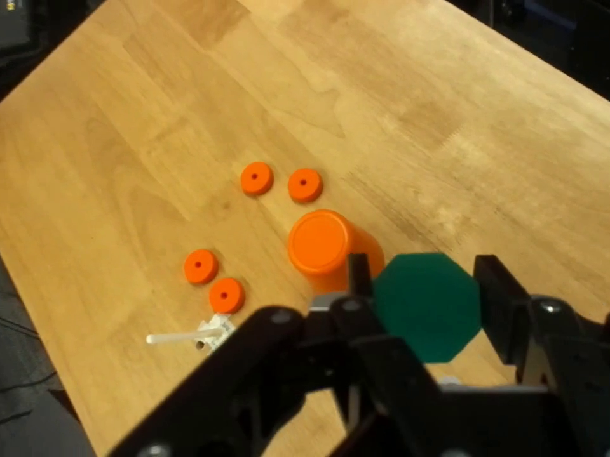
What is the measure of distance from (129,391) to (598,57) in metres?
0.770

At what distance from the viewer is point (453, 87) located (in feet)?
1.544

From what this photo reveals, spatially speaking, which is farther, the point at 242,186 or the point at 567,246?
the point at 242,186

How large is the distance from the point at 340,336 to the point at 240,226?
40.5 centimetres

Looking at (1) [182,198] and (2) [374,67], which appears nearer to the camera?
(2) [374,67]

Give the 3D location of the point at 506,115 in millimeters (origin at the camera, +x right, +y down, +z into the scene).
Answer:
(195, -110, 441)

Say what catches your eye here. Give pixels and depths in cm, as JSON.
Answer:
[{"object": "eight-sided green block", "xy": [426, 315], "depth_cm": 15.4}]

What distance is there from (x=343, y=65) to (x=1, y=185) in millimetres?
492

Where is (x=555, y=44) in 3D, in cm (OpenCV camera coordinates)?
(70.5, -52.0, 127.0)

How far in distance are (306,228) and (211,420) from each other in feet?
0.991

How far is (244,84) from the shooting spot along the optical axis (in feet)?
1.869

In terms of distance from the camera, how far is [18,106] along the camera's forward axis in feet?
2.314

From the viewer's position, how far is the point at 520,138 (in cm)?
42.9

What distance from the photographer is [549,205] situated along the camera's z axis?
40.1cm

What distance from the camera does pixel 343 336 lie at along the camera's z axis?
0.364ft

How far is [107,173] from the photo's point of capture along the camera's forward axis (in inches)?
23.76

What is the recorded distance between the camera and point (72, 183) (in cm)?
61.9

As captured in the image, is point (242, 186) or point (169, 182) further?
point (169, 182)
